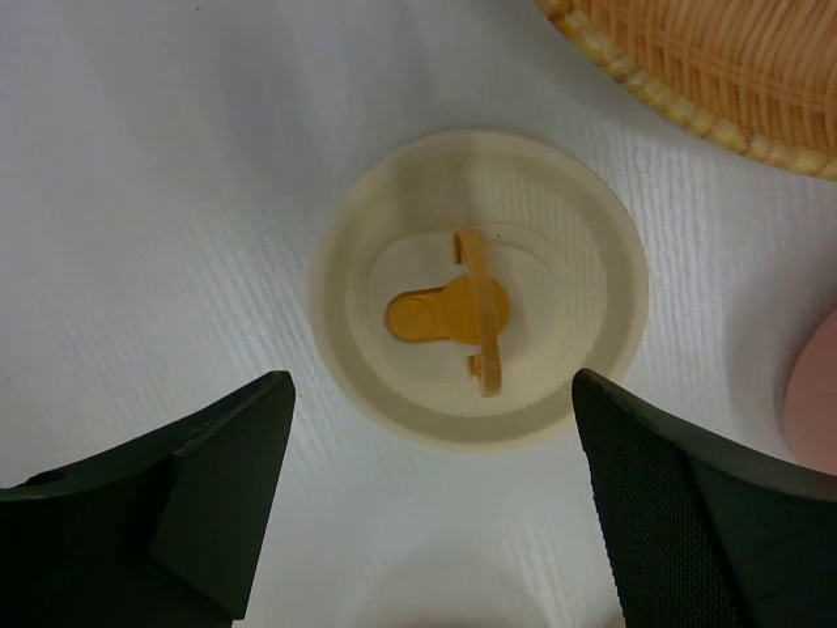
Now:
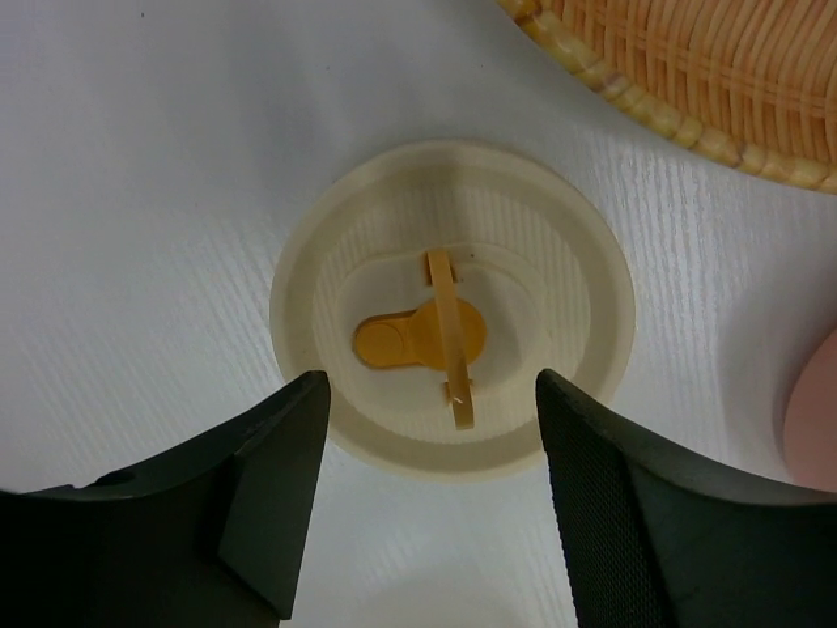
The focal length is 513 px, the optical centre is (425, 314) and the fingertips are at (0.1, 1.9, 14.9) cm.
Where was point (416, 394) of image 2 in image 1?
[442, 367]
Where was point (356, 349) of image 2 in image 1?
[388, 324]
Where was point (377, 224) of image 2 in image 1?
[410, 205]
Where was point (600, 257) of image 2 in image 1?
[618, 240]
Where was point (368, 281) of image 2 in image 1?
[400, 259]
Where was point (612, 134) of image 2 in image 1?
[629, 125]
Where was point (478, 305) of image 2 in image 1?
[503, 282]
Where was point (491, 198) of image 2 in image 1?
[517, 182]
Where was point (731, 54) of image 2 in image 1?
[740, 53]
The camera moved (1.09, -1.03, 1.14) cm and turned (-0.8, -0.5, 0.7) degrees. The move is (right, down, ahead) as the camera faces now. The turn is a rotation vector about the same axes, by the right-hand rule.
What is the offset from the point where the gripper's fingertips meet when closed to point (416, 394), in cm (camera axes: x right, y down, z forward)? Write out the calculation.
Match in image 1: (442, 367)
Lens distortion: small
Without the rotation = (442, 367) rotated by (0.8, 0.5, -0.7) degrees = (447, 360)
Disparity in y = 360 - 394 = -34 px
Pixels from centre = 360 - 314 = 46 px
Depth = (focal length * move down - pixels from centre * move ahead) / disparity = (513 * (-1.03) - 46 * 1.14) / (-34) = (-528.39 - 52.44) / (-34) = -580.83 / (-34) = 17.1 cm
Right of the camera = (x - centre x) * depth / focal length = (416 - 425) * 17.1 / 513 = -0.3 cm
Down from the camera = (y - centre y) * depth / focal length = (394 - 314) * 17.1 / 513 = 2.7 cm
Offset = (right, down, depth) - fingertips = (-0.3, 2.7, 17.1) - (0.1, 1.9, 14.9) = (-0.4, 0.8, 2.2) cm
Between the fingers? no
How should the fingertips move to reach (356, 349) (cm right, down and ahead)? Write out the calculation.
Match in image 1: (388, 324)
Lens distortion: small
Without the rotation = (388, 324) rotated by (0.8, 0.5, -0.7) degrees = (393, 317)
Disparity in x = 393 - 356 = 37 px
Pixels from centre = 393 - 425 = -32 px
Depth = (focal length * move right - pixels from centre * move ahead) / disparity = (513 * 1.09 - (-32) * 1.14) / 37 = (559.17 - (-36.48)) / 37 = 595.65 / 37 = 16.1 cm
Right of the camera = (x - centre x) * depth / focal length = (356 - 425) * 16.1 / 513 = -2.2 cm
Down from the camera = (y - centre y) * depth / focal length = (349 - 314) * 16.1 / 513 = 1.1 cm
Offset = (right, down, depth) - fingertips = (-2.2, 1.1, 16.1) - (0.1, 1.9, 14.9) = (-2.3, -0.8, 1.2) cm
Between the fingers? maybe
